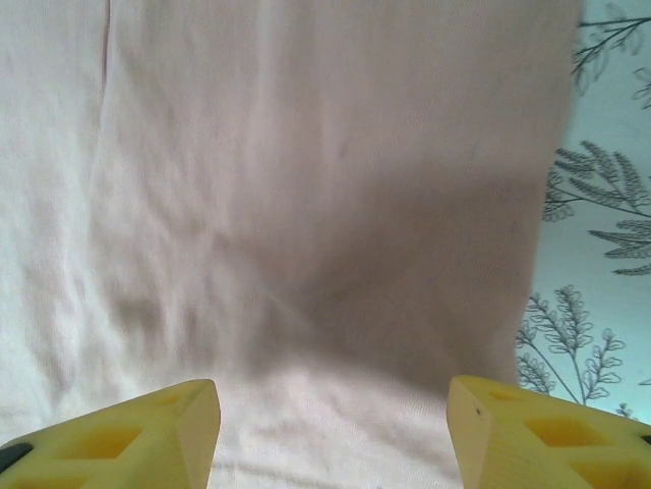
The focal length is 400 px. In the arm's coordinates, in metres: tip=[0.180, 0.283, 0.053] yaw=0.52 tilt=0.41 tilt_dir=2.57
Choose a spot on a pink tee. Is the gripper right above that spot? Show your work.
Pink tee: at (335, 295)
Going straight down, the gripper lands at: (355, 344)
Offset right in the picture ≈ -0.007 m
Offset up in the picture ≈ 0.017 m
Picture right, in the arm's axes = (cos(yaw), sin(yaw)) = (cos(0.52), sin(0.52)) = (0.868, 0.497)
Picture up, in the arm's axes = (-sin(yaw), cos(yaw)) = (-0.497, 0.868)
Move = offset right × picture right + offset up × picture up = -0.007 × (0.868, 0.497) + 0.017 × (-0.497, 0.868) = (-0.015, 0.011) m
Goal = tip + move = (0.180, 0.283) + (-0.015, 0.011) = (0.165, 0.294) m
Length of the move = √((-0.015)² + 0.011²) = 0.019 m
Lined up (within 0.02 m)? 0.019 < 0.02, so yes
